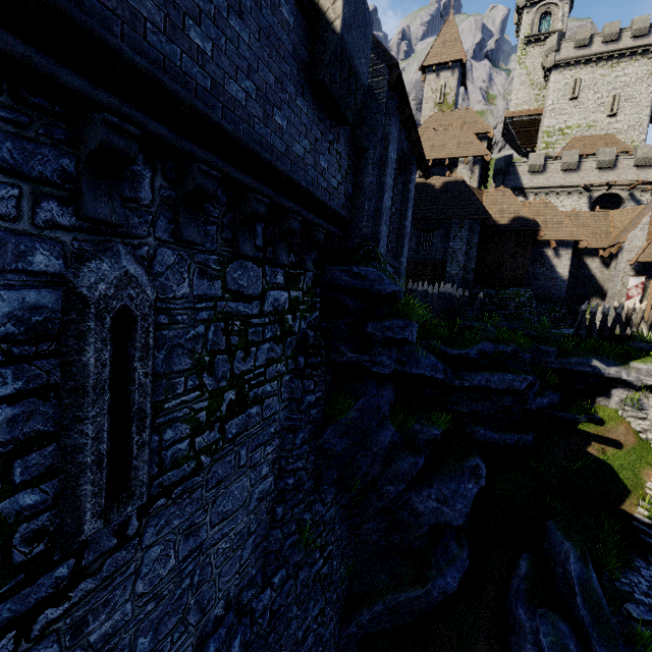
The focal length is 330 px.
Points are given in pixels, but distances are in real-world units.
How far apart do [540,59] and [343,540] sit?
57.5 meters

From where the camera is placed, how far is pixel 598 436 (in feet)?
47.7

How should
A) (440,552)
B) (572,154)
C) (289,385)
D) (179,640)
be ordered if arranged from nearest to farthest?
(179,640), (289,385), (440,552), (572,154)

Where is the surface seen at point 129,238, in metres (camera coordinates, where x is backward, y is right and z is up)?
(-3.23, -1.94, 0.86)

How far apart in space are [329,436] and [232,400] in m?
3.74

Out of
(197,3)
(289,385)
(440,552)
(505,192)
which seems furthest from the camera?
(505,192)

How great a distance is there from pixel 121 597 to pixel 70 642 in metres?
0.51

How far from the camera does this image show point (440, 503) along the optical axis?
10016mm

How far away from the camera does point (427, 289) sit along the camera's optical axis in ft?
51.3

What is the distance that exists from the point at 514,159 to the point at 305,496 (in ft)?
269

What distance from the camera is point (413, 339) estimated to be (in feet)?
31.3

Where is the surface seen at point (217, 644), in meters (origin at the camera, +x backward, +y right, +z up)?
(-5.11, -1.70, -4.99)

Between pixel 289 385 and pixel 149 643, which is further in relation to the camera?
pixel 289 385

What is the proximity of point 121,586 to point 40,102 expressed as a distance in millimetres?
4728

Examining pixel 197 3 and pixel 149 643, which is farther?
pixel 149 643

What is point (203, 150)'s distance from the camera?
353 centimetres

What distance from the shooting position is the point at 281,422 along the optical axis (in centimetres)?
652

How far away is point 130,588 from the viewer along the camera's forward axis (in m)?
3.73

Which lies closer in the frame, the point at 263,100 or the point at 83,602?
the point at 83,602

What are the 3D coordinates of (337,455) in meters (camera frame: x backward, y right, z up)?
(-8.37, 0.30, -3.33)

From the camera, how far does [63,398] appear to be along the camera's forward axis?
284cm

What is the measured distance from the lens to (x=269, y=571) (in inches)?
259

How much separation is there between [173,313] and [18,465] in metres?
1.87
